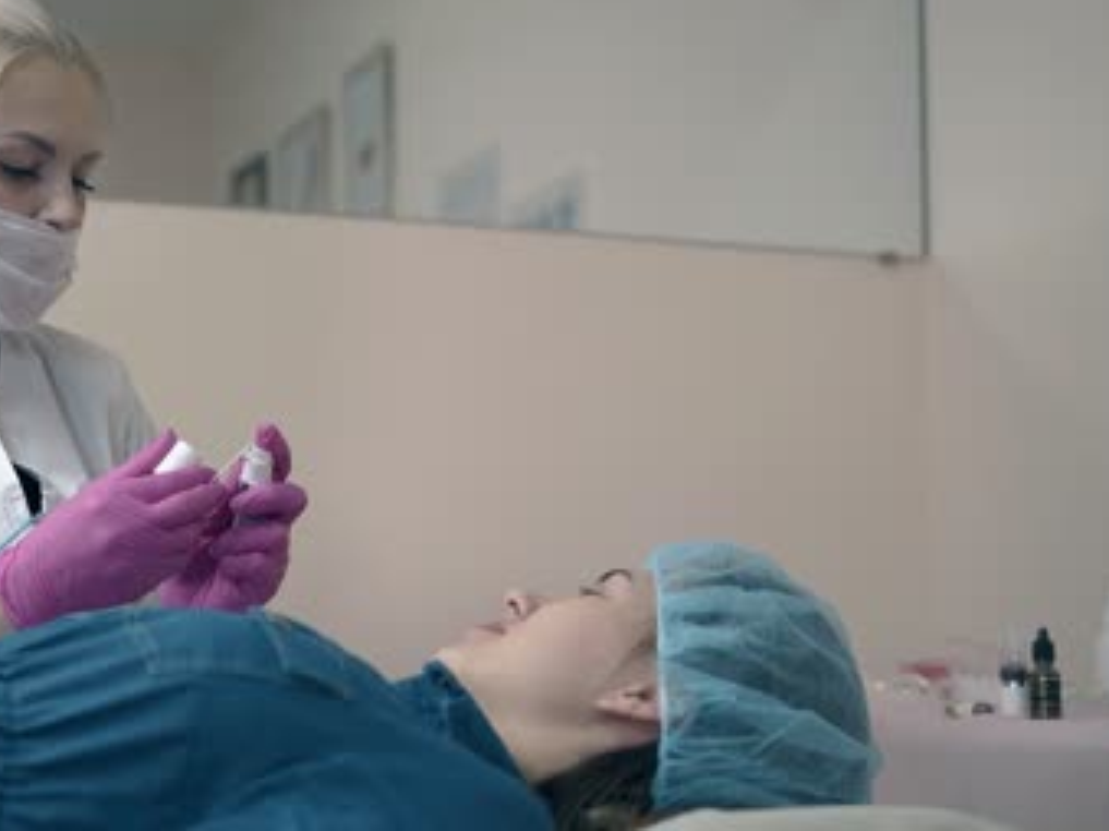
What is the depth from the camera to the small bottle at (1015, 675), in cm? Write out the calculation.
Edges: (1011, 633), (1011, 716)
Real span parallel to the image plane ≈ 8.6 cm
Apparent span = 716 - 633 = 83 px
Focal length ≈ 1790 px
Depth = focal length · real span / apparent span = 1790 · 8.6 / 83 = 185.5 cm
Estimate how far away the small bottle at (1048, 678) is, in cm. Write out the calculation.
Edges: (1046, 626), (1046, 719)
Real span parallel to the image plane ≈ 9.4 cm
Apparent span = 719 - 626 = 93 px
Depth = focal length · real span / apparent span = 1790 · 9.4 / 93 = 180.9 cm
